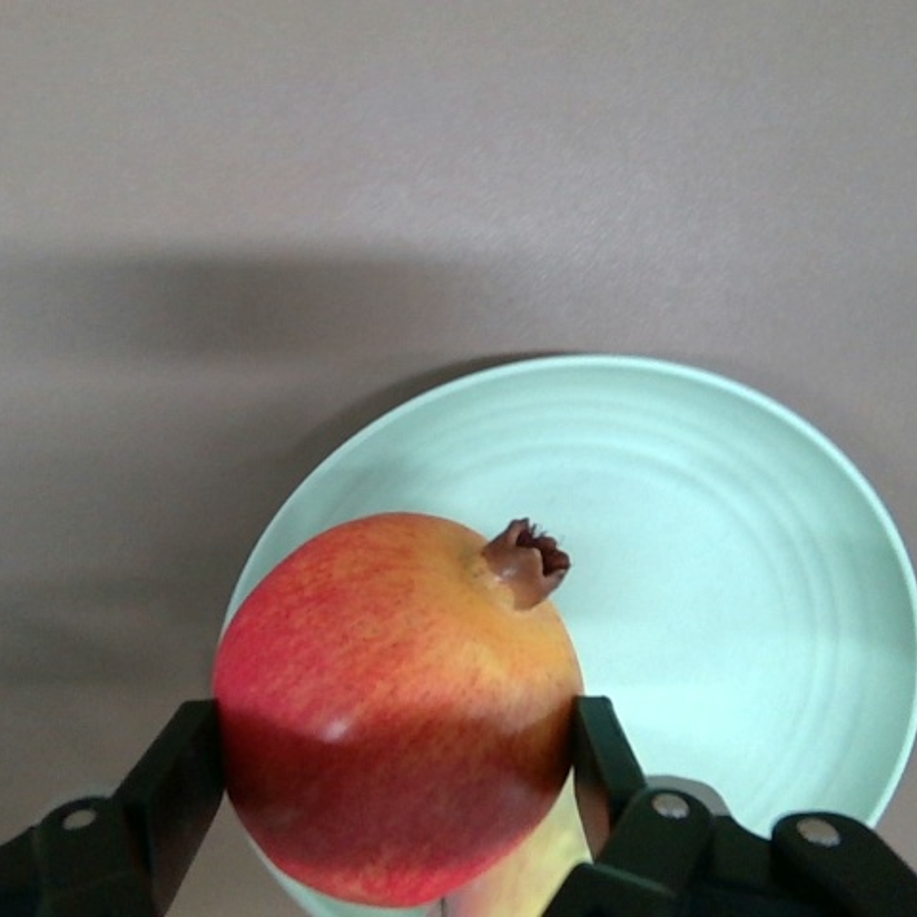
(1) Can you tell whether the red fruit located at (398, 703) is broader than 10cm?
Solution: No
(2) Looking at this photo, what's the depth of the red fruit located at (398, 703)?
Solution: 129mm
